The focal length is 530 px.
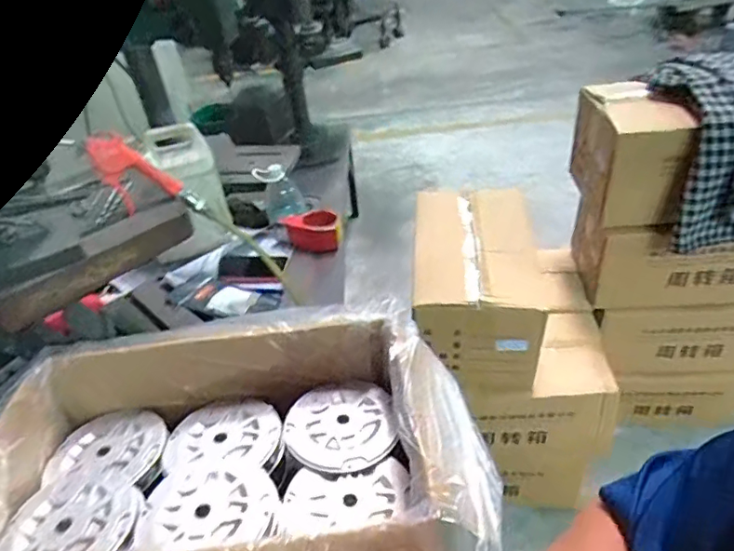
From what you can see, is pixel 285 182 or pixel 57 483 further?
pixel 285 182

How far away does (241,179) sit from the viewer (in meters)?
1.448

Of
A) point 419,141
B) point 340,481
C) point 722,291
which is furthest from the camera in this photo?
point 419,141

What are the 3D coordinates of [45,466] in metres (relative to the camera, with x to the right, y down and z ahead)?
(-0.380, 0.225, 0.619)

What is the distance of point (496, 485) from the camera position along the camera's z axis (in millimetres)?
564

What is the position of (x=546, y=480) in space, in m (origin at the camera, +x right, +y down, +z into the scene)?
(0.419, 0.479, 1.227)

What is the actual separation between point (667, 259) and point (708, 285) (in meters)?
0.123

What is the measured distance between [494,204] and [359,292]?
91.4cm

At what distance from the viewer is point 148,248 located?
25.84 inches

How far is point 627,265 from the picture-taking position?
1128mm

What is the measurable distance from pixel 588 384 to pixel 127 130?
177.0cm

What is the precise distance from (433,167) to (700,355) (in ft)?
5.370

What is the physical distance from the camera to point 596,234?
3.865 feet

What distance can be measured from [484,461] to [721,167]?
0.727 m

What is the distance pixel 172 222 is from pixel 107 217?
89 mm

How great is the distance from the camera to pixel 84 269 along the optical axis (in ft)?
2.063

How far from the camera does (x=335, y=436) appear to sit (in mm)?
606

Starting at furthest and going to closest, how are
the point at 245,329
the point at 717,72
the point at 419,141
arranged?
1. the point at 419,141
2. the point at 717,72
3. the point at 245,329

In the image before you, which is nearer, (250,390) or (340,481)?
(340,481)

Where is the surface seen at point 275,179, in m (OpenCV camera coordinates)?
(-0.223, -0.236, 1.286)

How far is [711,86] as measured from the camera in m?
0.912

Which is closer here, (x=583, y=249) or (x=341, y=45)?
(x=583, y=249)

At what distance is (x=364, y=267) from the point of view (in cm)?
213.4
